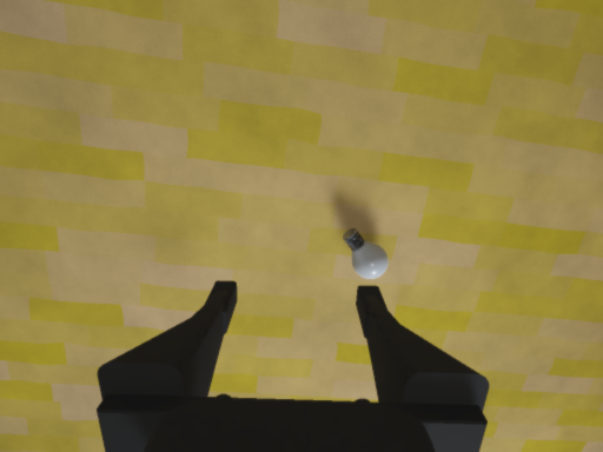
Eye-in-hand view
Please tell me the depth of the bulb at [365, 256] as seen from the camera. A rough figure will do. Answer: roughly 24 centimeters
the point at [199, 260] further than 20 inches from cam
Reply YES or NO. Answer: NO
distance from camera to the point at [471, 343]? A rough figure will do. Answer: roughly 31 centimeters
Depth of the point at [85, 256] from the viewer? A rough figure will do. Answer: roughly 26 centimeters
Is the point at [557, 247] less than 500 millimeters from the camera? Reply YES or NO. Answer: YES
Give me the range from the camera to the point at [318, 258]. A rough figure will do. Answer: roughly 27 centimeters
